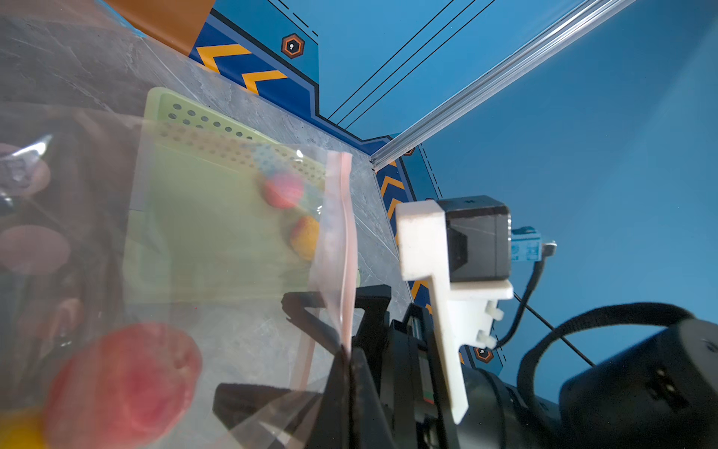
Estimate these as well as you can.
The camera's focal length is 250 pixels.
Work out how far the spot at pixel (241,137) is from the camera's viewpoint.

37.7 cm.

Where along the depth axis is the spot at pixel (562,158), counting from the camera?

58.3 cm.

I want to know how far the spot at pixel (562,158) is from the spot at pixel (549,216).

12.8 cm.

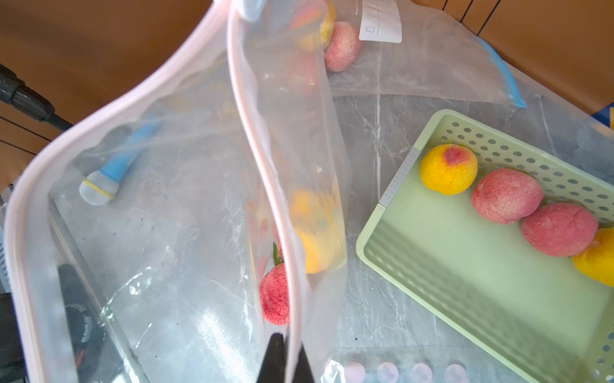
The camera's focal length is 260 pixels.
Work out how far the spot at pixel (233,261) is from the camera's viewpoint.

39.1 cm.

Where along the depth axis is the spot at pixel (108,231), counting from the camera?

41.9 cm.

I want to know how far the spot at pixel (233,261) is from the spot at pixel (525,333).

39.1 cm.

